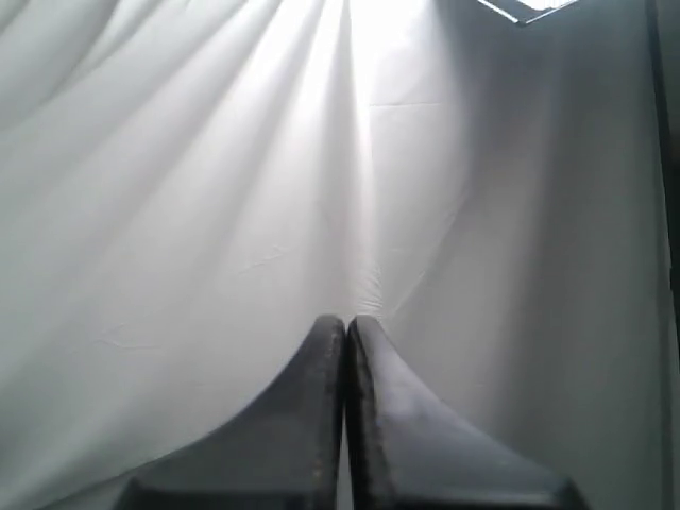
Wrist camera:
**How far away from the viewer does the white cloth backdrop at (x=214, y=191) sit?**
That's 36.7 inches.

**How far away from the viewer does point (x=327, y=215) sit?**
The camera is 36.3 inches from point (x=327, y=215).

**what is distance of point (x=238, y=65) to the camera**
The camera is 38.0 inches from point (x=238, y=65).

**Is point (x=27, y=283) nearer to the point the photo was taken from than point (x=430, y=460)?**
no

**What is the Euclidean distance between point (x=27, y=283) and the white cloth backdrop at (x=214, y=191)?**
That's roughly 13.5 inches.

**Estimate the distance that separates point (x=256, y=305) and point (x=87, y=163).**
My estimate is 15.1 inches.

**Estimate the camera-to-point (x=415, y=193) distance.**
Around 37.7 inches.

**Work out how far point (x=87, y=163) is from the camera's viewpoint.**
That's 36.1 inches.

